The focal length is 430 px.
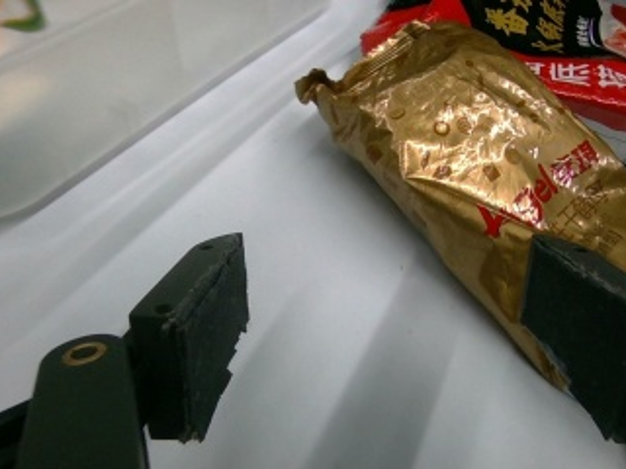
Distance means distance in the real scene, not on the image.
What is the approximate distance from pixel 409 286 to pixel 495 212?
0.123 ft

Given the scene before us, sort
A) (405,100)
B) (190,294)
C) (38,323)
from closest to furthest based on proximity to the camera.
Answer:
1. (190,294)
2. (38,323)
3. (405,100)

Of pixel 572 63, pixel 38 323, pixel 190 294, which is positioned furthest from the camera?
pixel 572 63

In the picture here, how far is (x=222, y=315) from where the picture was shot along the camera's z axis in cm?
8.2

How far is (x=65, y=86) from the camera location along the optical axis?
119 mm

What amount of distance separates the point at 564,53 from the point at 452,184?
0.139 meters

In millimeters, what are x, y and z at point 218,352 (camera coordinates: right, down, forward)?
(-17, 22, 80)

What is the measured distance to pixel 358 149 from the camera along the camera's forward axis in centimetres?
14.6

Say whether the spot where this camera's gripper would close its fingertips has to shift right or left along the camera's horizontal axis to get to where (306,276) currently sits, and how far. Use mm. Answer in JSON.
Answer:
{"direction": "left", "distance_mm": 21}

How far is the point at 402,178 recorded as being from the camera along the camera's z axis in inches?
5.22

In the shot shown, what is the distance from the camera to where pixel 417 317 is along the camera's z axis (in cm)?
13.7

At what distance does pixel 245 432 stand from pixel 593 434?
0.104 meters

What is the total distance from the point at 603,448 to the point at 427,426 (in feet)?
0.184

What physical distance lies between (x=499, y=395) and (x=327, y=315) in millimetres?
58

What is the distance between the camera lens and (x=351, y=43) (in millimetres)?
223

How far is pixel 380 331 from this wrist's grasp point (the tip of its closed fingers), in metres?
0.030

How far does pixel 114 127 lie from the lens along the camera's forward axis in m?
0.145

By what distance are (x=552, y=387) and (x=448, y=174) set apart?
0.076m

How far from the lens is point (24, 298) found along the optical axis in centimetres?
12.3

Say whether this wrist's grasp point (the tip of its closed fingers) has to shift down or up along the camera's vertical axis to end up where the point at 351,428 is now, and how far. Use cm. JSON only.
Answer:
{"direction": "down", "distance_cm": 4.5}

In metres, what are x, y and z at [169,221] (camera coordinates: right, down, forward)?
(-0.047, -0.004, 0.143)

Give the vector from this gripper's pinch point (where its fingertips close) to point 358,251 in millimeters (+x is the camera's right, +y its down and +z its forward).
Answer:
(-3, -2, 36)

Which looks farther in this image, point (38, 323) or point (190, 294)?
point (38, 323)

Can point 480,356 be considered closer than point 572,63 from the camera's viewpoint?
Yes

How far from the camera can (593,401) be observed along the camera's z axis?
0.230 feet

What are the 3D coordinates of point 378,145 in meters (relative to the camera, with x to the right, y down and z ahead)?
(0.022, -0.029, 0.138)

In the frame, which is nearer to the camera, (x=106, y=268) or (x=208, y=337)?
(x=208, y=337)
